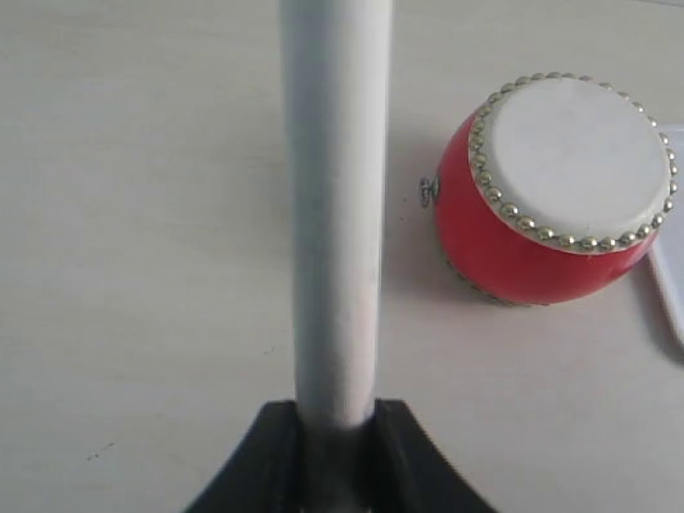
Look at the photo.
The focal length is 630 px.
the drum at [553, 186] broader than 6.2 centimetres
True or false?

true

